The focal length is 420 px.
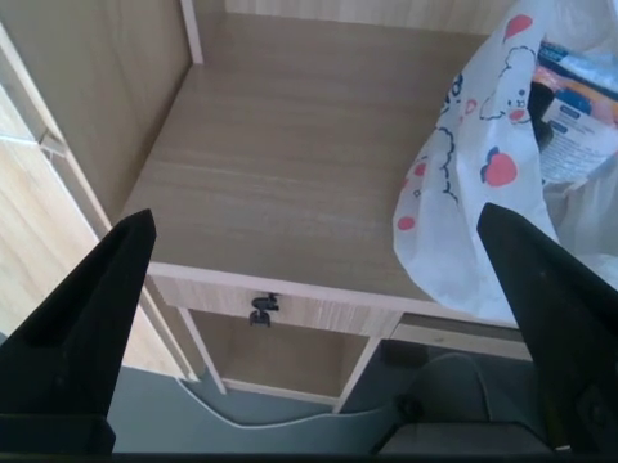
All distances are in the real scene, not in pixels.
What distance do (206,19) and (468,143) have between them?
0.429m

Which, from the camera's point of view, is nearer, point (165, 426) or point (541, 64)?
point (541, 64)

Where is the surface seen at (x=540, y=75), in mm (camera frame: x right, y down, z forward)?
(219, -149, 430)

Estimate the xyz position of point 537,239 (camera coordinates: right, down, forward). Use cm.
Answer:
(5.6, 0.2, 11.1)

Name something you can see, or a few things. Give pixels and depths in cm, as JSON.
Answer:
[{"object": "shopping bag", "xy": [456, 219], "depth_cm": 40.3}]

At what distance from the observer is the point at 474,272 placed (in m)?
0.370

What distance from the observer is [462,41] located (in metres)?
0.689

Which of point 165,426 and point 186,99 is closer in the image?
point 186,99

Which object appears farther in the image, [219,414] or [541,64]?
[219,414]

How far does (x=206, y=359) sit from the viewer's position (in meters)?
0.803

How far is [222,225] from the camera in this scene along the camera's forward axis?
0.453 metres

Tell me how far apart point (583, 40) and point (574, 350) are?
19.60 inches

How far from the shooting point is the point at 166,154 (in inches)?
19.99

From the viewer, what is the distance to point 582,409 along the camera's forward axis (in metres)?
0.092

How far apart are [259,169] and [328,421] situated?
74.1cm

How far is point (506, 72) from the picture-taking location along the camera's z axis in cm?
37.0

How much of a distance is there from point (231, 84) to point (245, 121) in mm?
82

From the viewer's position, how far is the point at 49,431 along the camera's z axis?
0.064m
